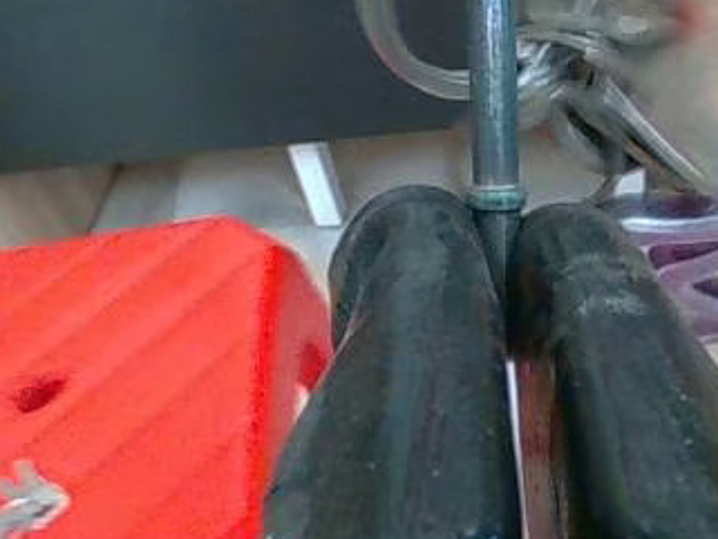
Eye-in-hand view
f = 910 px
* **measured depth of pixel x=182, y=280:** 558 mm
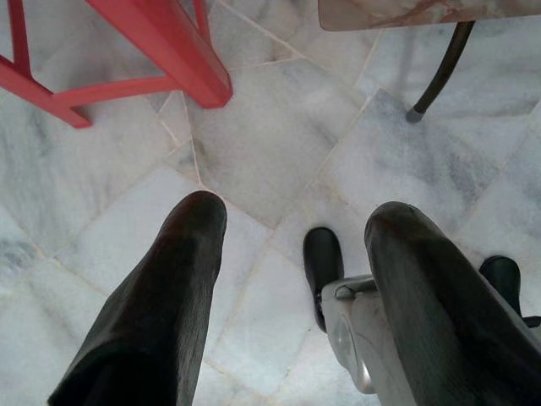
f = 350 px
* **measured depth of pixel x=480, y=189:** 632 mm
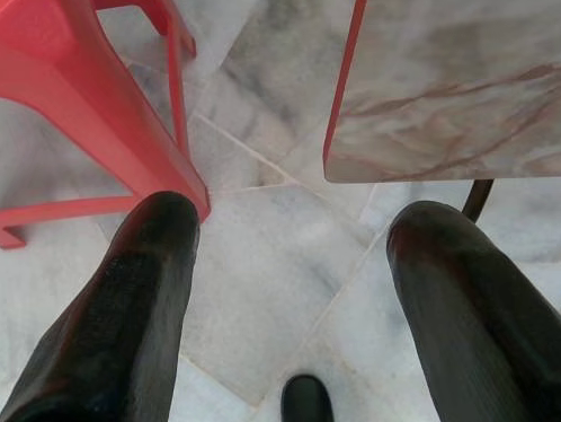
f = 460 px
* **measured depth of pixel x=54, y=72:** 323 mm
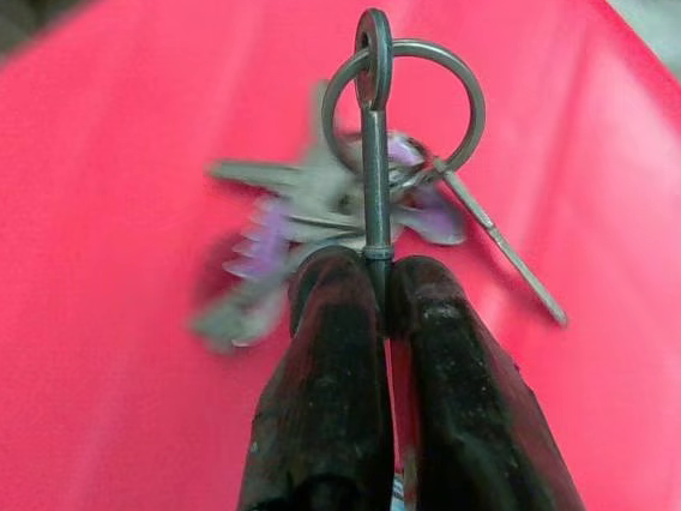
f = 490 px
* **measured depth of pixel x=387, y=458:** 56 mm
